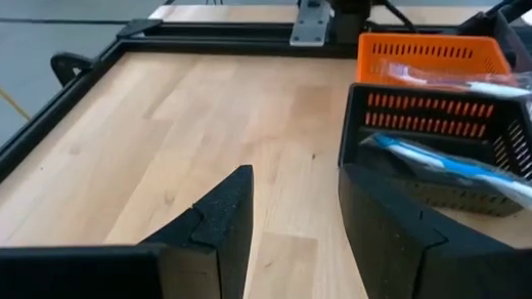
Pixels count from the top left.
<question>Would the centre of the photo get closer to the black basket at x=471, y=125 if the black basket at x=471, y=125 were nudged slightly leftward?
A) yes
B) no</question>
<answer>A)</answer>
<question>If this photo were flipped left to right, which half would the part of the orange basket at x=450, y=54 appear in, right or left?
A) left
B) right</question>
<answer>A)</answer>
